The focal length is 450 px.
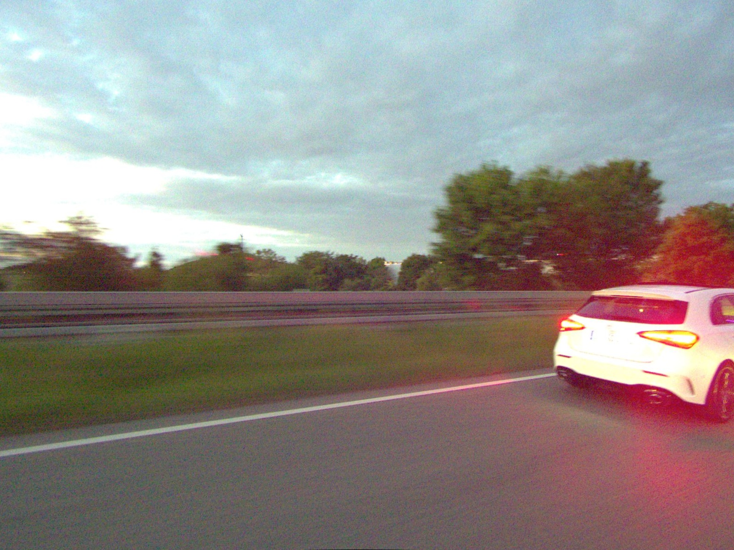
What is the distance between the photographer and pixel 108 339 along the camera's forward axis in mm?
6631

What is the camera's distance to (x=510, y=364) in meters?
5.03

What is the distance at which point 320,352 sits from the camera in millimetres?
7092

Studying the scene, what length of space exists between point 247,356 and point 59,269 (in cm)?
1491

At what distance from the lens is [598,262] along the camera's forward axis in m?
34.3

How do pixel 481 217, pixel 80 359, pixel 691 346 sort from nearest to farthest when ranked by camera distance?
pixel 691 346
pixel 80 359
pixel 481 217

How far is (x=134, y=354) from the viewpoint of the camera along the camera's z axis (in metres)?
6.05

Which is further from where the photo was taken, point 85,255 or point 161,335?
point 85,255

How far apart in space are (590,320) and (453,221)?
2515 centimetres

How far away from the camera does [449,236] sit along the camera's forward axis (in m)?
29.4

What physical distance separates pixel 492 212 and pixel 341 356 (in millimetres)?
23898

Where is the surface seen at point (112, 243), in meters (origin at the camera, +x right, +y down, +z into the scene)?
(-10.51, -1.26, 18.56)

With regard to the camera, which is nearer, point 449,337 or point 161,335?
point 161,335

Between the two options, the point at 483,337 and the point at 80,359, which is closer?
the point at 80,359

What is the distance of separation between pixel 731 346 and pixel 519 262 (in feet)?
84.6

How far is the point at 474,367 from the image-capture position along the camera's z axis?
6.97m

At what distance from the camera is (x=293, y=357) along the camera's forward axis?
6623 mm

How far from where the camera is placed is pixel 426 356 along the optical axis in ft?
23.8

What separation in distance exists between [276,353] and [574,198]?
84.8 feet

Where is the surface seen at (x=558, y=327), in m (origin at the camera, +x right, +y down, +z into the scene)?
(1.98, 0.52, 4.68)

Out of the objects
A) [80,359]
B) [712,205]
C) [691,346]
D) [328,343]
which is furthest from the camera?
[712,205]

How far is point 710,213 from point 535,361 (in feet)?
166

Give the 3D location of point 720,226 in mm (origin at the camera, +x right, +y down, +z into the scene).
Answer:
(34476, -4531, 44397)
